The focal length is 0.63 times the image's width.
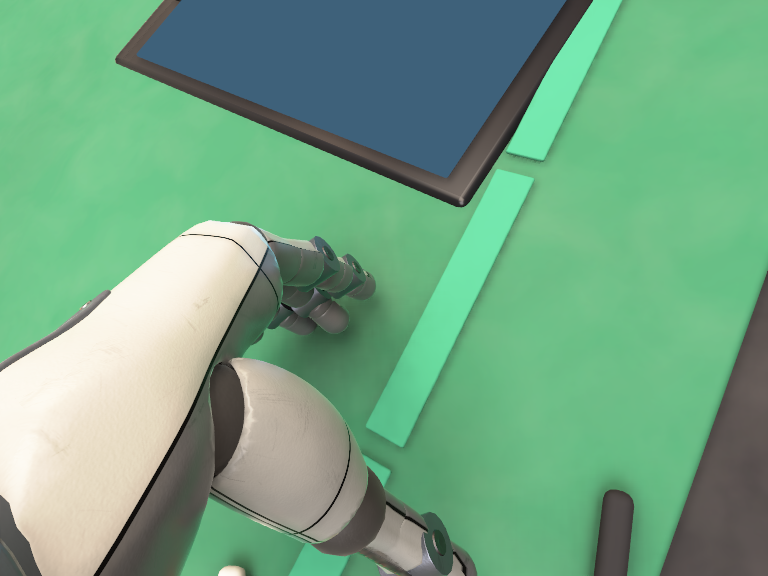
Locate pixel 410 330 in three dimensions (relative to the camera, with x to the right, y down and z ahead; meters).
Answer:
(0.012, 0.020, 0.229)

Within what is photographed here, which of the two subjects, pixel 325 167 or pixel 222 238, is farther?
pixel 325 167

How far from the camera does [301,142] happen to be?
0.972ft

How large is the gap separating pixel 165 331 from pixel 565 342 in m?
0.164

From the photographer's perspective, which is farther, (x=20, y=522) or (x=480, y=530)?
(x=480, y=530)

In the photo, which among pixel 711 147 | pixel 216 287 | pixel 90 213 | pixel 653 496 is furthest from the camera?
pixel 90 213

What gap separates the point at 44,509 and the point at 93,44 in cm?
46.7

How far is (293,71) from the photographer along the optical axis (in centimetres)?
31.3

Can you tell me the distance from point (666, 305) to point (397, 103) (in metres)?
0.172

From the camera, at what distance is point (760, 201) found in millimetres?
203

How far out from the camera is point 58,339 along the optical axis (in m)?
0.085

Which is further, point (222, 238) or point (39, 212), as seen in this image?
point (39, 212)

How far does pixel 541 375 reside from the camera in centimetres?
20.4

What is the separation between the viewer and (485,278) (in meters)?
0.225

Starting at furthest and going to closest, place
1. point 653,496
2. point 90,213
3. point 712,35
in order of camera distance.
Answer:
point 90,213
point 712,35
point 653,496

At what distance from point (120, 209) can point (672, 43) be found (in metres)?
0.333

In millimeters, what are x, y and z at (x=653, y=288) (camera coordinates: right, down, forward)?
(111, 0, 203)

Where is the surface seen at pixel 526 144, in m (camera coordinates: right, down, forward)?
(0.071, -0.071, 0.244)

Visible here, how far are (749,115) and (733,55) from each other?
0.035m

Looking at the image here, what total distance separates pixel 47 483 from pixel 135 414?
0.014m

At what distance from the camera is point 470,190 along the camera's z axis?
245mm

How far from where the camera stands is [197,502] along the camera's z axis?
0.081 m

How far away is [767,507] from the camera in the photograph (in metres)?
0.172
